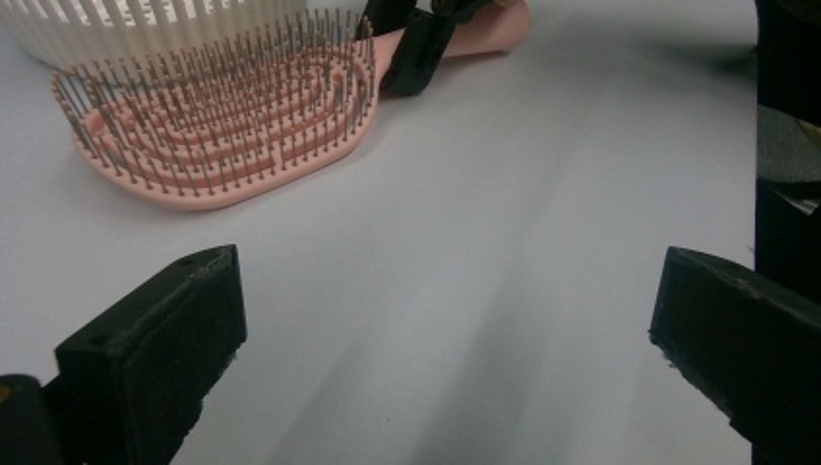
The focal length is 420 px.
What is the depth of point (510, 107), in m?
0.23
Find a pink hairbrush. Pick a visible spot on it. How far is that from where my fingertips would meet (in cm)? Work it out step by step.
Where the fingertips would meet: pixel (446, 260), depth ≈ 11.4 cm
Pink hairbrush: pixel (206, 123), depth ≈ 17.1 cm
Forward = object depth - fingertip depth = 17.1 - 11.4 = 5.7 cm
Right of the fingertips ≈ -9.3 cm
Down from the fingertips ≈ -5.2 cm
Total distance = sqrt(forward^2 + right^2 + down^2) = sqrt(5.7^2 + (-9.3)^2 + (-5.2)^2) = 12.1 cm
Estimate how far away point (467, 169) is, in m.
0.20
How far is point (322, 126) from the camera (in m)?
0.18
